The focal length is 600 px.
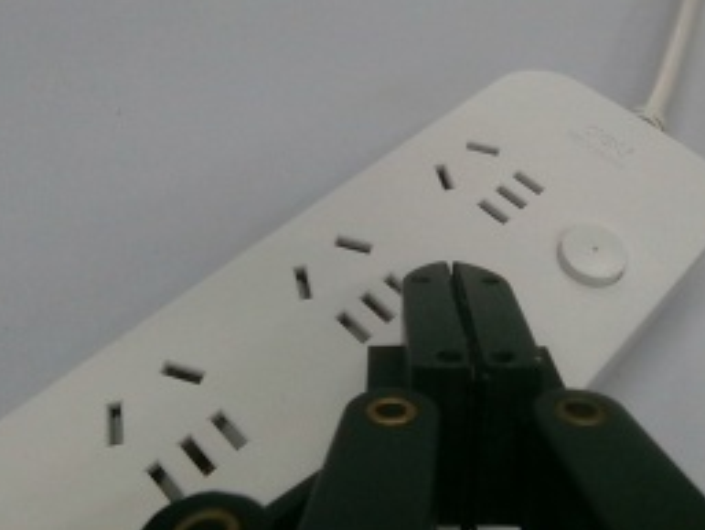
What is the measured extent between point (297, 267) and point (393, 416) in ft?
0.183

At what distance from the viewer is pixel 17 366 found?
0.470ft

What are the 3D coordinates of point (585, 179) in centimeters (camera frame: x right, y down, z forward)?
(5.4, -2.0, 13.6)

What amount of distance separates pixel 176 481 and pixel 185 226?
8.5cm

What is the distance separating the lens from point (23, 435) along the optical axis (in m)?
0.102

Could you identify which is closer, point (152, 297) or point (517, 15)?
point (152, 297)

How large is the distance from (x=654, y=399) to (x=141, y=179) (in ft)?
0.491

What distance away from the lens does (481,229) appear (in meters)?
0.128

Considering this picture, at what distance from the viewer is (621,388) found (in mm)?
139

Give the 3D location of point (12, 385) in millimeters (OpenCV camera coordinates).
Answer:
(-78, 28, 140)

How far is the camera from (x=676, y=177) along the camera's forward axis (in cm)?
13.6

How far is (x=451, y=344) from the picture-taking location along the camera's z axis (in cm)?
8.1

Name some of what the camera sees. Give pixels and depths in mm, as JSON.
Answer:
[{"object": "power strip", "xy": [261, 352], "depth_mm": 111}]

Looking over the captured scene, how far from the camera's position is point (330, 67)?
0.205 meters

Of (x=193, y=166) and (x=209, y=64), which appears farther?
(x=209, y=64)

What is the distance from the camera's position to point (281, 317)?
11.6 cm

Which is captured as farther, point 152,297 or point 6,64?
point 6,64

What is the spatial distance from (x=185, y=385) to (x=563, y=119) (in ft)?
0.356
